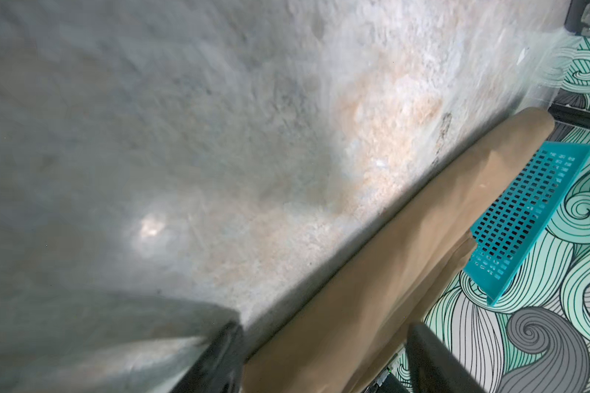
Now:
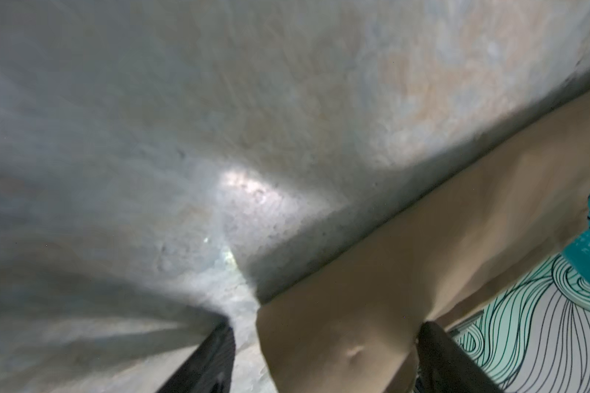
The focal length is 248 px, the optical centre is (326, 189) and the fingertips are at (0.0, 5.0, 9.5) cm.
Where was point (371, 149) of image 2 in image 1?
[304, 242]
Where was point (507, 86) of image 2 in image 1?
[394, 178]
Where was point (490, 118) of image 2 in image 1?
[387, 198]
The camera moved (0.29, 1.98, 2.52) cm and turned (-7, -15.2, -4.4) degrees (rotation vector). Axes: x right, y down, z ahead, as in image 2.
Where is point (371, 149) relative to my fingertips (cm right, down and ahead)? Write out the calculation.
In image 1: (304, 242)
Lens distortion: small, but non-square pixels can throw off triangulation
Depth by eye ≈ 7.6 cm
Right of the camera = (x - centre x) · depth / focal length = (371 - 326) · 7.6 / 248 = 1.4 cm
Down from the camera = (y - centre y) · depth / focal length = (149 - 189) · 7.6 / 248 = -1.2 cm
Offset = (right, down, depth) - fingertips = (1.4, -1.2, 7.6) - (0.0, 5.0, 9.5) = (1.4, -6.2, -1.9) cm
If I closed now, would that point be between the fingertips? no
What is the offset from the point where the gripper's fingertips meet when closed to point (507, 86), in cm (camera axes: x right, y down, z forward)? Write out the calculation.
In image 1: (394, 178)
Lens distortion: small
Corrected for the turn = (394, 178) rotated by (7, 15.2, 4.4) degrees = (476, 153)
Disparity in y = 153 - 86 = 67 px
Pixels from centre = 153 - 189 = -36 px
Depth = (focal length · move down - pixels from centre · move ahead) / disparity = (248 · 1.98 - (-36) · 2.52) / 67 = (491.04 - (-90.72)) / 67 = 581.76 / 67 = 8.7 cm
Right of the camera ≈ 6.4 cm
Down from the camera ≈ -3.4 cm
Offset = (right, down, depth) - fingertips = (6.4, -3.4, 8.7) - (0.0, 5.0, 9.5) = (6.4, -8.4, -0.8) cm
If I closed now, would that point be between the fingertips? no
